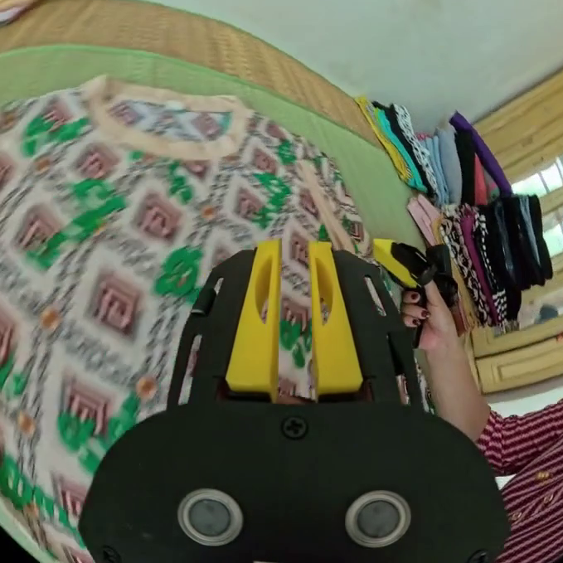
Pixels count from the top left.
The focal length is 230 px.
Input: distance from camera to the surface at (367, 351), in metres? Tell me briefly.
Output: Seen from the camera, the surface at (367, 351) lies at a depth of 0.07 m.
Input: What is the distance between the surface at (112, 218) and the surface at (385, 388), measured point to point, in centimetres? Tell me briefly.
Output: The Euclidean distance from the surface at (112, 218) to the surface at (385, 388) measures 24 cm.
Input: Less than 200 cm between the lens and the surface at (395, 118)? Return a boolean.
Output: true
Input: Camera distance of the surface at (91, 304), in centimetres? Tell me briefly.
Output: The surface at (91, 304) has a depth from the camera of 16 cm.
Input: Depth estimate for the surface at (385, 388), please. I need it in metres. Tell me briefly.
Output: The surface at (385, 388) sits 0.06 m from the camera.
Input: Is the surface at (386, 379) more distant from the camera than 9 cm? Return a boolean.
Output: false
